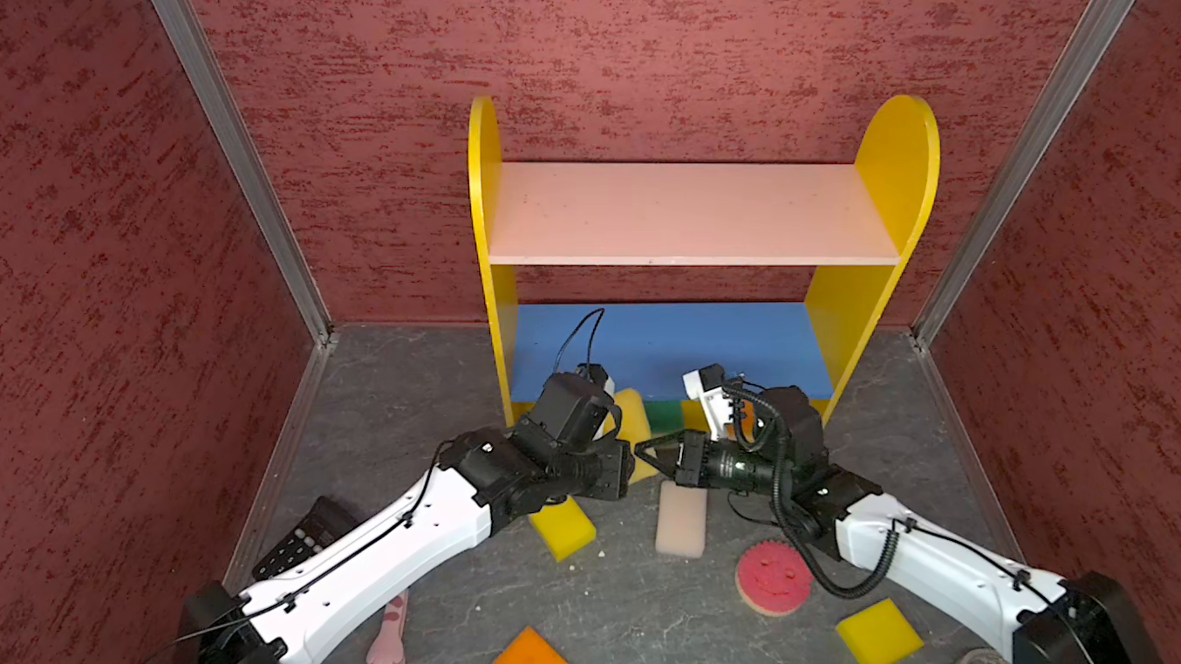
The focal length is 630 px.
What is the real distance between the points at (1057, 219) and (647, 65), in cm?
64.3
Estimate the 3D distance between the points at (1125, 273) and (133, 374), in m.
1.25
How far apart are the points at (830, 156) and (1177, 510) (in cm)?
64.2
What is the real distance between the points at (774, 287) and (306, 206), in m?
0.85
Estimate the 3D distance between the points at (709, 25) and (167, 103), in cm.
72.4
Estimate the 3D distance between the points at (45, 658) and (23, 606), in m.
0.07
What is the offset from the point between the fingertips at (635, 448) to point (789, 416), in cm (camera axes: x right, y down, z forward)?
14.5, -4.8, -16.0
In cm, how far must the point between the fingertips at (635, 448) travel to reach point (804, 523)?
23.7
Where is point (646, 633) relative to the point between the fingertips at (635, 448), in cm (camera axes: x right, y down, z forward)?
2.0, 26.0, 7.5
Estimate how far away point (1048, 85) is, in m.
0.91
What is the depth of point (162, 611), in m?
0.82
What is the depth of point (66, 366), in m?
0.67
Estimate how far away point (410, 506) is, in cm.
49.7
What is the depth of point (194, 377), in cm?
88.7
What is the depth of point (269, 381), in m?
1.10
